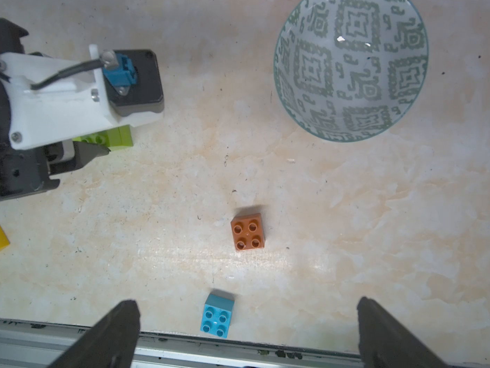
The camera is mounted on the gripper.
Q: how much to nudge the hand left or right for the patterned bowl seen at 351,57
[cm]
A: 9.2 centimeters to the right
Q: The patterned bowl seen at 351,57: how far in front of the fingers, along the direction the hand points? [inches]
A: 6.9 inches
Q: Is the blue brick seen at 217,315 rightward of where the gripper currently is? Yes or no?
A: no
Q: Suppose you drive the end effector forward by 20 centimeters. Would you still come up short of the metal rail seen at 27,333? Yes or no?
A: no
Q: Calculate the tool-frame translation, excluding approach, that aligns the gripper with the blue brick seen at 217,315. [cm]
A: 3.6 centimeters to the left, then 16.1 centimeters down
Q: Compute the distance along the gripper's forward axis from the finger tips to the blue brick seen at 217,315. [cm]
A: 10.4 centimeters
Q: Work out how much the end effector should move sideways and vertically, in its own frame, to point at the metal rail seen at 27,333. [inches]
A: 12.1 inches to the left, then 9.5 inches down
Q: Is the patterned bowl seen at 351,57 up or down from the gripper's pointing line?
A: up
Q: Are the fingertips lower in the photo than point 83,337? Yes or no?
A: no
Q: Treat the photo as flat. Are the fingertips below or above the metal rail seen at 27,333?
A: above
